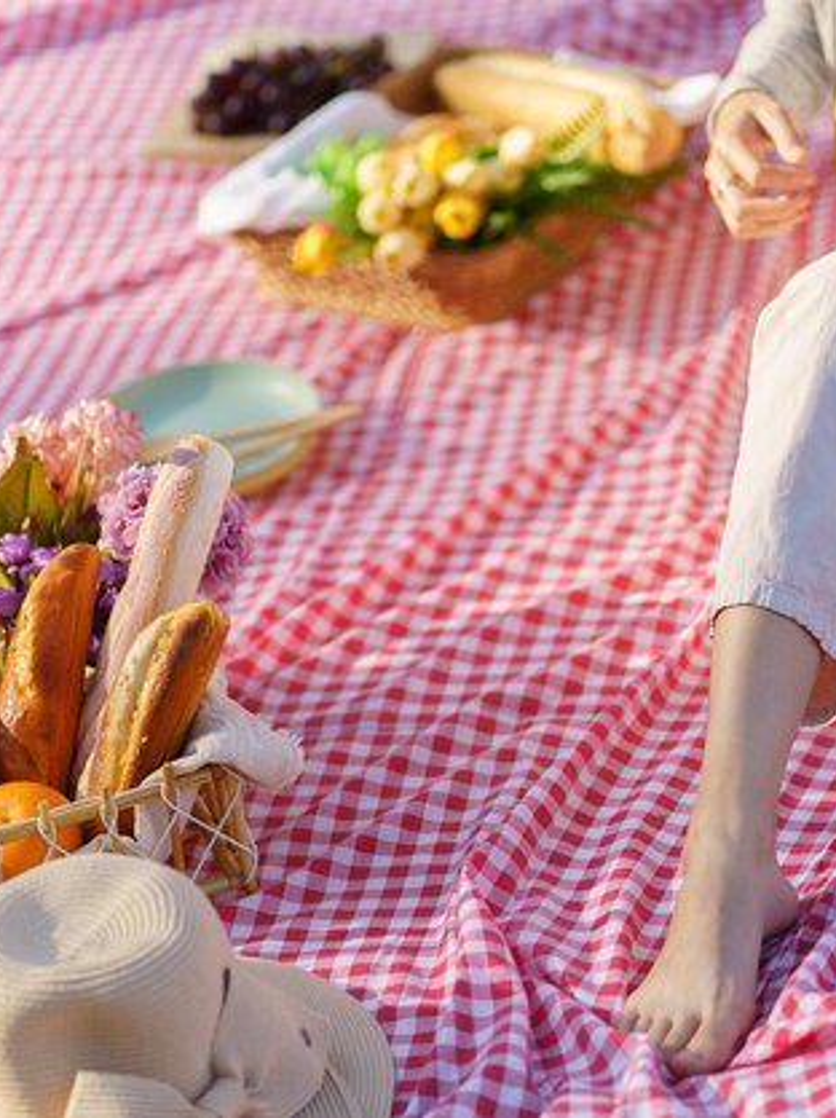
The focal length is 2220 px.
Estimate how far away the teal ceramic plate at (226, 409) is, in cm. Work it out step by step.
Edges: (131, 378), (296, 469)
Actual size ≈ 25.6 cm
Size in pixels = √((296 − 131)² + (469 − 378)²) = 188 px
Depth = focal length × actual size / size in pixels = 2220 × 25.6 / 188 = 302.3 cm
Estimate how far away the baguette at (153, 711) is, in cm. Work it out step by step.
Edges: (194, 601), (111, 794)
Actual size ≈ 18.7 cm
Size in pixels = √((194 − 111)² + (794 − 601)²) = 210 px
Depth = focal length × actual size / size in pixels = 2220 × 18.7 / 210 = 197.7 cm
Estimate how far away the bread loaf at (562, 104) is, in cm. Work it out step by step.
Edges: (442, 65), (682, 150)
Actual size ≈ 38.0 cm
Size in pixels = √((682 − 442)² + (150 − 65)²) = 255 px
Depth = focal length × actual size / size in pixels = 2220 × 38.0 / 255 = 330.8 cm
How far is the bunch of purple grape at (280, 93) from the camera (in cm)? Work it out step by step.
Edges: (191, 99), (392, 72)
Actual size ≈ 32.7 cm
Size in pixels = √((392 − 191)² + (99 − 72)²) = 203 px
Depth = focal length × actual size / size in pixels = 2220 × 32.7 / 203 = 357.6 cm
